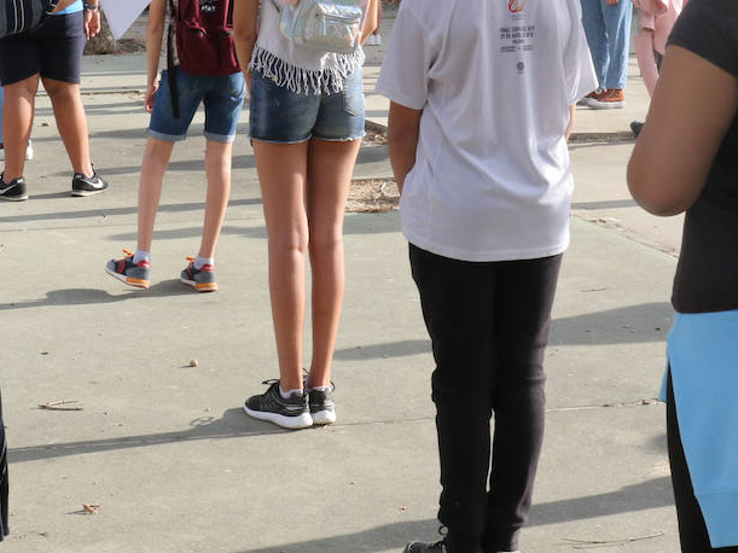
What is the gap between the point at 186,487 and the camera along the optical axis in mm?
4713

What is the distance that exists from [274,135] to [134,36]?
46.5 feet

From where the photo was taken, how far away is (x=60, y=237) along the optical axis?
794cm

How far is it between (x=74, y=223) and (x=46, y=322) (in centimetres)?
193

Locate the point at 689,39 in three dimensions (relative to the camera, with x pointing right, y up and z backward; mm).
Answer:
(474, 353, -2390)

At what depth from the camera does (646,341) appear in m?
6.33

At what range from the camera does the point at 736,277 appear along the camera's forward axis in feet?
8.17

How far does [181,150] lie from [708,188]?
8.39 meters

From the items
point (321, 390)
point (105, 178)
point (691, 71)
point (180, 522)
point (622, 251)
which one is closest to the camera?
point (691, 71)

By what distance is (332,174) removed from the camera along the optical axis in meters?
5.18

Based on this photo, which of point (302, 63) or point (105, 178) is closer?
point (302, 63)

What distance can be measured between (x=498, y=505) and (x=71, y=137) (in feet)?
17.1

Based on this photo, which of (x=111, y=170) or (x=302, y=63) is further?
(x=111, y=170)

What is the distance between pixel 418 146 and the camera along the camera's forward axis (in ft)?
13.1

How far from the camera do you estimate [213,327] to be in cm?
638

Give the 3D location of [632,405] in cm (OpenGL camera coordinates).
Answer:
(90, -44, -555)

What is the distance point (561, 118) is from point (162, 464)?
5.68 feet

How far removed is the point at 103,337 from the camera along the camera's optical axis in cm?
621

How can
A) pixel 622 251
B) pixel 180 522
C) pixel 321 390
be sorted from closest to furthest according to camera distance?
pixel 180 522
pixel 321 390
pixel 622 251

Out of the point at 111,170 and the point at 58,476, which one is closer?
the point at 58,476

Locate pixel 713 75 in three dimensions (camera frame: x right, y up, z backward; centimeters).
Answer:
(51, 30, -239)

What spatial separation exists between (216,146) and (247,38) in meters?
1.50

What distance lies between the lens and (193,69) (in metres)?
6.84
